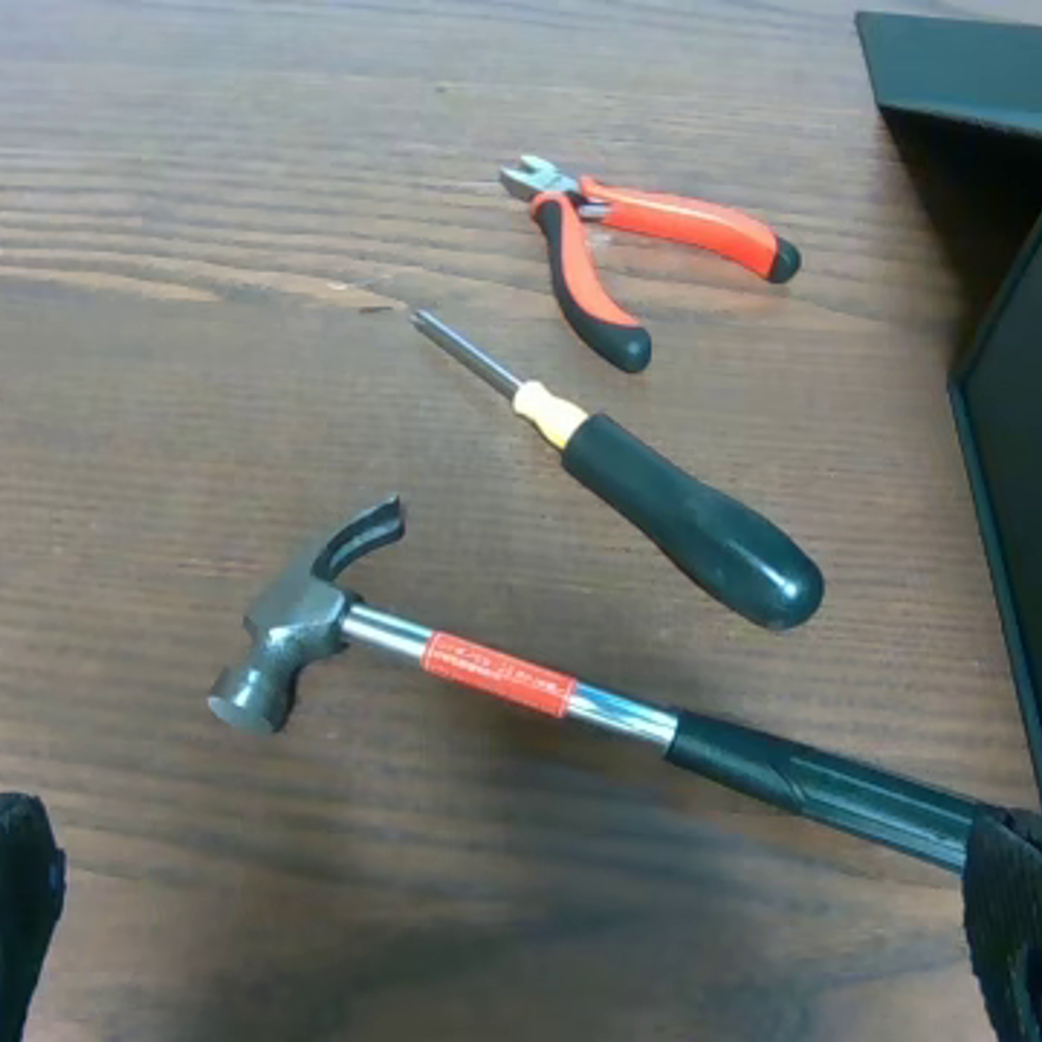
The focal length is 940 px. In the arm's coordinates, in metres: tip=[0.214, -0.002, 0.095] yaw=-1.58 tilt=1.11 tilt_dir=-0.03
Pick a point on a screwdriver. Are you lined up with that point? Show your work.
Screwdriver: pixel (716, 536)
Going straight down, the gripper lands at: (496, 1033)
Error right in the picture ≈ 0.051 m
Error up in the picture ≈ 0.107 m
Picture right, in the arm's axes = (cos(yaw), sin(yaw)) = (cos(-1.58), sin(-1.58)) = (-0.009, -1.000)
Picture up, in the arm's axes = (-sin(yaw), cos(yaw)) = (1.000, -0.009)
Move = error right × picture right + error up × picture up = 0.051 × (-0.009, -1.000) + 0.107 × (1.000, -0.009) = (0.107, -0.052) m
New position = tip + move = (0.214, -0.002) + (0.107, -0.052) = (0.321, -0.054) m
Distance to move = √(0.107² + (-0.052)²) = 0.119 m
Lined up (within 0.02 m)? 0.119 ≥ 0.02, so no
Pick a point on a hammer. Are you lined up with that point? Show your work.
Hammer: pixel (311, 617)
Going straight down, the gripper lands at: (496, 1033)
Error right in the picture ≈ -0.045 m
Error up in the picture ≈ 0.084 m
Picture right, in the arm's axes = (cos(yaw), sin(yaw)) = (cos(-1.58), sin(-1.58)) = (-0.009, -1.000)
Picture up, in the arm's axes = (-sin(yaw), cos(yaw)) = (1.000, -0.009)
Move = error right × picture right + error up × picture up = -0.045 × (-0.009, -1.000) + 0.084 × (1.000, -0.009) = (0.084, 0.044) m
New position = tip + move = (0.214, -0.002) + (0.084, 0.044) = (0.298, 0.042) m
Distance to move = √(0.084² + 0.044²) = 0.095 m
Lined up (within 0.02 m)? 0.095 ≥ 0.02, so no
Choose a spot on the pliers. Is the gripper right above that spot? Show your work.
Pliers: pixel (574, 201)
Going straight down, the gripper lands at: (496, 1033)
Error right in the picture ≈ 0.021 m
Error up in the picture ≈ 0.253 m
Picture right, in the arm's axes = (cos(yaw), sin(yaw)) = (cos(-1.58), sin(-1.58)) = (-0.009, -1.000)
Picture up, in the arm's axes = (-sin(yaw), cos(yaw)) = (1.000, -0.009)
Move = error right × picture right + error up × picture up = 0.021 × (-0.009, -1.000) + 0.253 × (1.000, -0.009) = (0.253, -0.023) m
New position = tip + move = (0.214, -0.002) + (0.253, -0.023) = (0.467, -0.025) m
Distance to move = √(0.253² + (-0.023)²) = 0.254 m
Lined up (within 0.02 m)? 0.254 ≥ 0.02, so no
